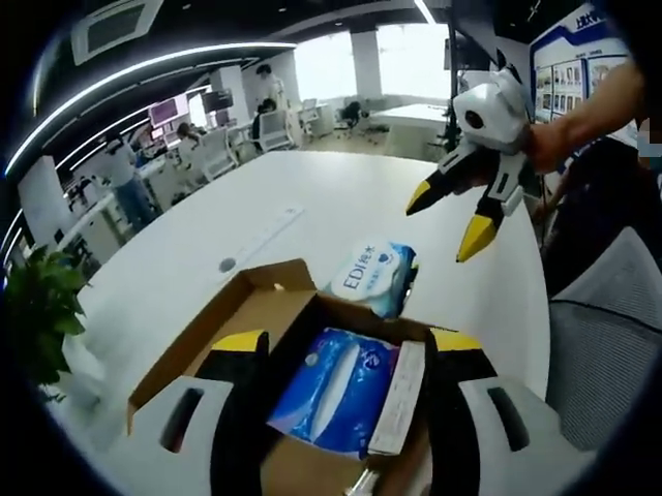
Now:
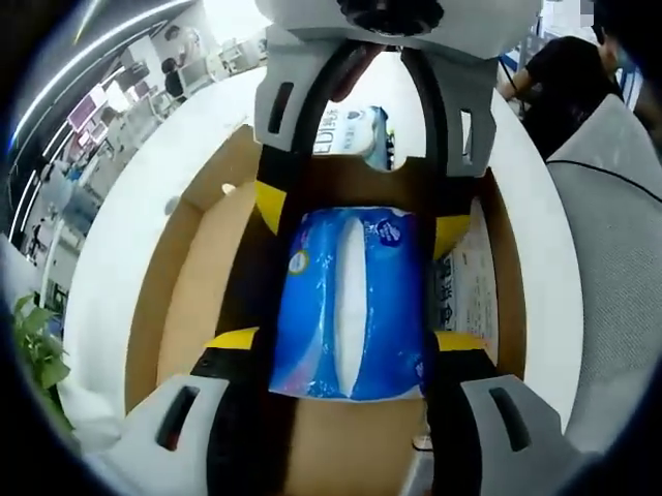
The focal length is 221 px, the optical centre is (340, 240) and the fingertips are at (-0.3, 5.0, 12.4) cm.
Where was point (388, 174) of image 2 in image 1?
[388, 322]
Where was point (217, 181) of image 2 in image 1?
[272, 279]
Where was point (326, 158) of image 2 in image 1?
[348, 303]
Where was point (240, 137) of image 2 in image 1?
[294, 267]
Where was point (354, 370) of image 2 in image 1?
[323, 426]
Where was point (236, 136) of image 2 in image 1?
[291, 265]
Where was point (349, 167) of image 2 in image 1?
[360, 312]
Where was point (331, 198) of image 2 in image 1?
[347, 324]
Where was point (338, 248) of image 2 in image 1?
[339, 359]
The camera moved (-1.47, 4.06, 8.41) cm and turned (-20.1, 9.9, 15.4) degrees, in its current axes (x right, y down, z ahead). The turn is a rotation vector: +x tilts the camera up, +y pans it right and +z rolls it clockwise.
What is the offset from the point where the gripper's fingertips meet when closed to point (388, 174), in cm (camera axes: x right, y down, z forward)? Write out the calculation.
Match in image 1: (388, 322)
Lens distortion: too large to triangulate
Estimated depth ≈ 14.0 cm
Right of the camera ≈ 3.2 cm
Down from the camera ≈ -4.4 cm
Offset = (right, down, depth) - fingertips = (3.2, -4.4, 14.0) - (-0.3, 5.0, 12.4) = (3.5, -9.4, 1.6) cm
Between the fingers? no
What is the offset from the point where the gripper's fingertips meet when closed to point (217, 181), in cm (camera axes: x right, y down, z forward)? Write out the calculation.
Match in image 1: (272, 279)
Lens distortion: too large to triangulate
Estimated depth ≈ 18.2 cm
Right of the camera ≈ -11.8 cm
Down from the camera ≈ -5.7 cm
Offset = (right, down, depth) - fingertips = (-11.8, -5.7, 18.2) - (-0.3, 5.0, 12.4) = (-11.5, -10.7, 5.8) cm
Between the fingers? no
